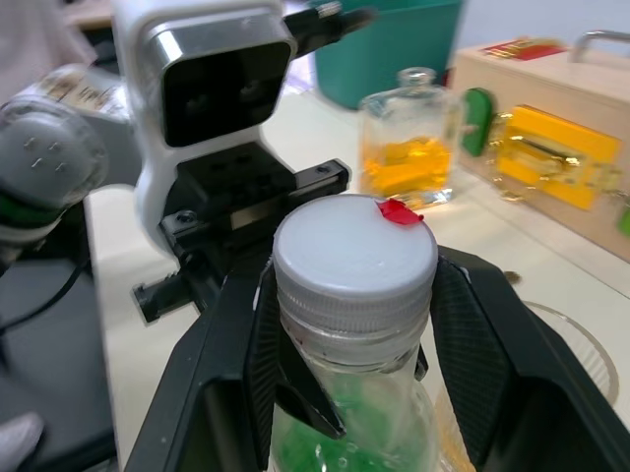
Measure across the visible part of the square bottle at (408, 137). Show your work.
Actual size ≈ 10.3 cm
Endpoints: (359, 137), (459, 137)
Apparent size = 459 - 359 = 100 px
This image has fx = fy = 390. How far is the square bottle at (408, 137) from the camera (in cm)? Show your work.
Distance = focal length * actual size / apparent size = 390 * 10.3 / 100 = 40.2 cm
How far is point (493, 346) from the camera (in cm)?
6.1
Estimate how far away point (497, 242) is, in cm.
38.6
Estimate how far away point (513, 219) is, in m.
0.41
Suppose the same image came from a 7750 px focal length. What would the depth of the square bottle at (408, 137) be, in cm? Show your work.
Distance = focal length * actual size / apparent size = 7750 * 10.3 / 100 = 798.2 cm
